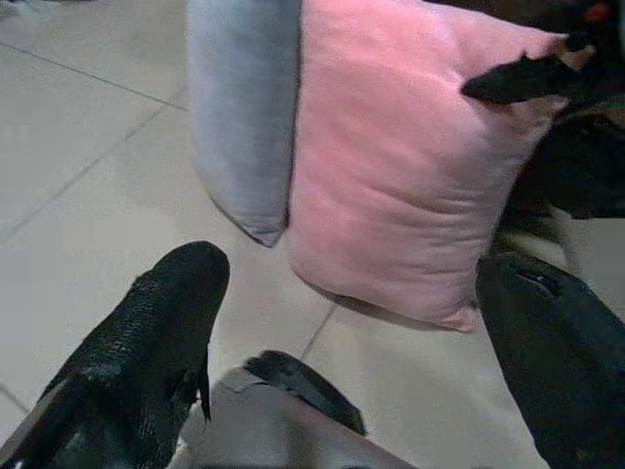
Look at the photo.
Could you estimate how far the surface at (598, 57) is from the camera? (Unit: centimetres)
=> 26.4 cm
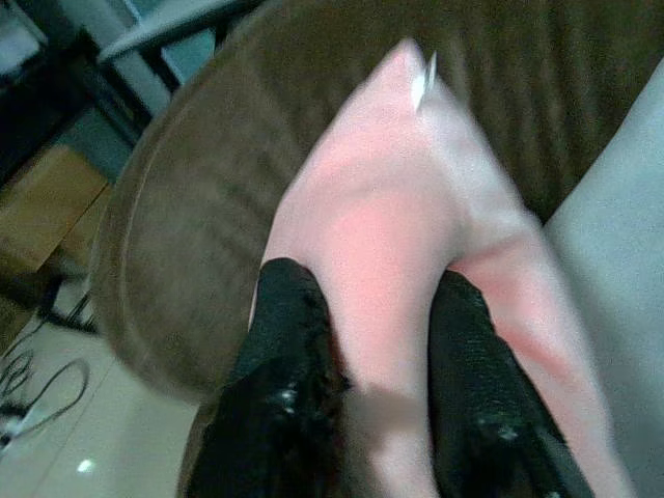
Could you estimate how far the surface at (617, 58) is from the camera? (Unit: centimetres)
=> 33.5 cm
